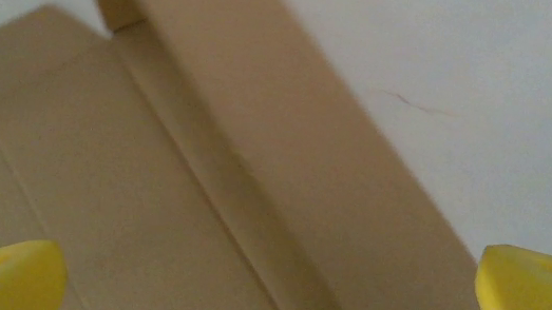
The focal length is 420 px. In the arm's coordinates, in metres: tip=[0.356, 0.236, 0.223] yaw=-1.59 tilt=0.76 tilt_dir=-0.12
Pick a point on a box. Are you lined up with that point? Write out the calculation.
Box: pixel (235, 216)
Where the gripper would land if lowered straight down: (241, 246)
Gap right in the picture ≈ -0.004 m
Gap up in the picture ≈ 0.020 m
Picture right, in the arm's axes = (cos(yaw), sin(yaw)) = (cos(-1.59), sin(-1.59)) = (-0.019, -1.000)
Picture up, in the arm's axes = (-sin(yaw), cos(yaw)) = (1.000, -0.019)
Move = gap right × picture right + gap up × picture up = -0.004 × (-0.019, -1.000) + 0.020 × (1.000, -0.019) = (0.020, 0.004) m
Target = tip + move = (0.356, 0.236) + (0.020, 0.004) = (0.376, 0.240) m
Length of the move = √(0.020² + 0.004²) = 0.02040 m
Lined up (within 0.02 m)? 0.02040 ≥ 0.02, so no
